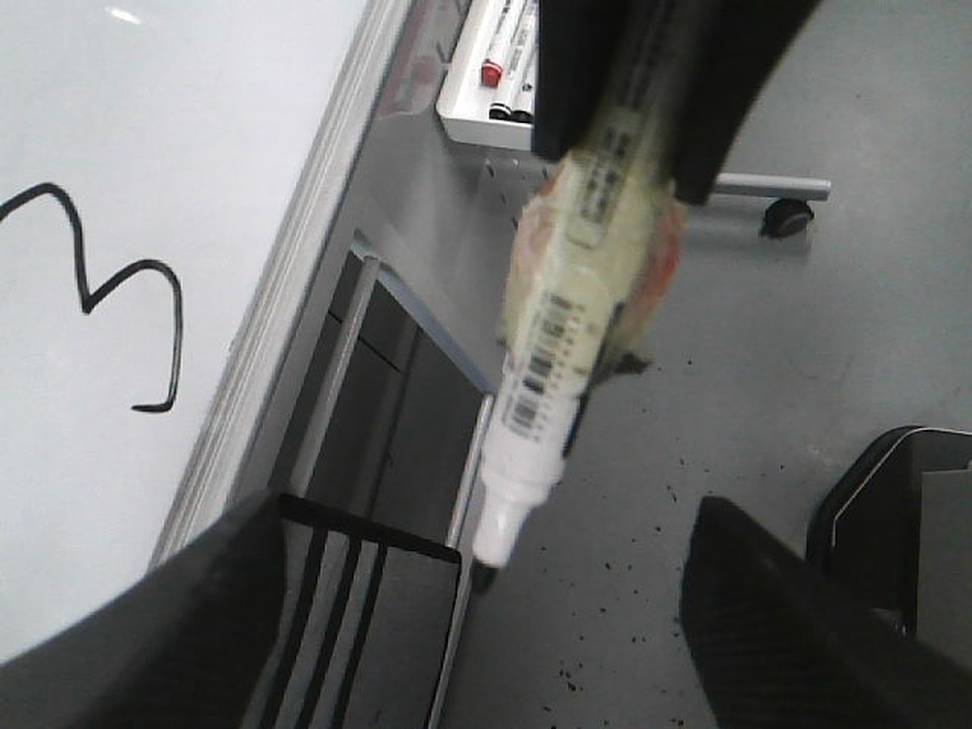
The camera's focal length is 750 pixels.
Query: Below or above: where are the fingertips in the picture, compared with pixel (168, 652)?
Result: above
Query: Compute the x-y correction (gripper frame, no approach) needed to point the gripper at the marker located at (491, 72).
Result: right 9 millimeters, up 60 millimeters
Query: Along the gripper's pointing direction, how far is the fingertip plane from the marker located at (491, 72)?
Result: 422 millimeters
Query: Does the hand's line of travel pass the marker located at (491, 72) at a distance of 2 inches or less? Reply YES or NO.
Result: NO
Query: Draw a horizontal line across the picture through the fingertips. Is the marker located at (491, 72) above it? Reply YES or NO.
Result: YES
